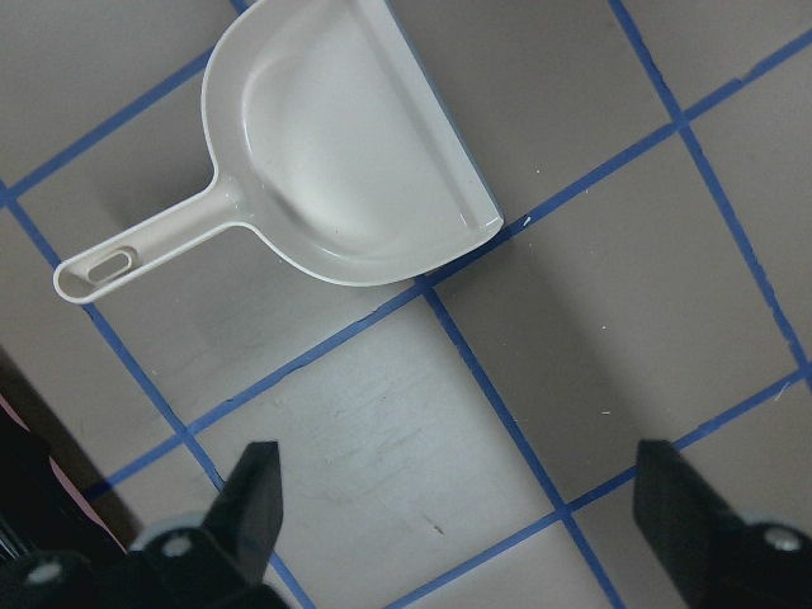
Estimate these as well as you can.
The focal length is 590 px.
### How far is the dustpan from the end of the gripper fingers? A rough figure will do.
Approx. 14 inches.

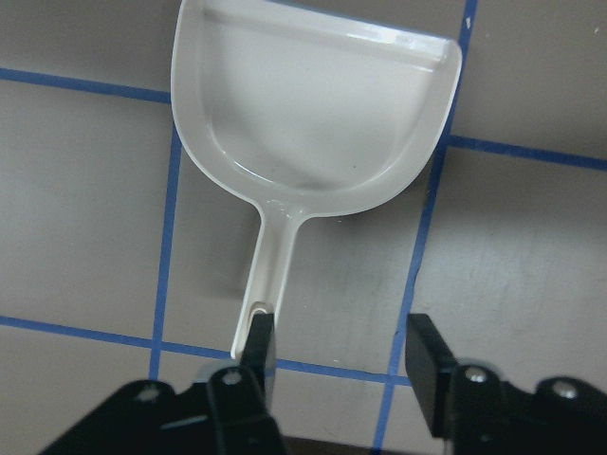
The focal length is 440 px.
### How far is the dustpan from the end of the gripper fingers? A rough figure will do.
Approx. 11 inches.

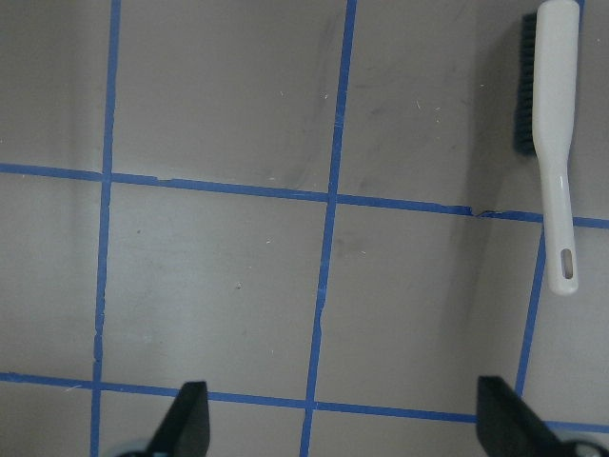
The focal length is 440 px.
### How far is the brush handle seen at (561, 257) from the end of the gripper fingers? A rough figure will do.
Approx. 13 inches.

